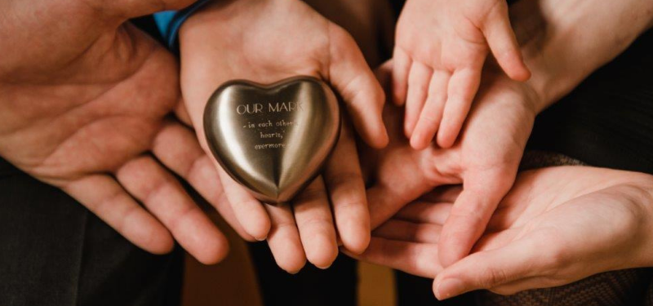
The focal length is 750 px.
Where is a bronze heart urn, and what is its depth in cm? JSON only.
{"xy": [273, 134], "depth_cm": 39.6}
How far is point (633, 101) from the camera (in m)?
0.43
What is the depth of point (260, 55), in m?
0.46
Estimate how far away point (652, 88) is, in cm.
43.6
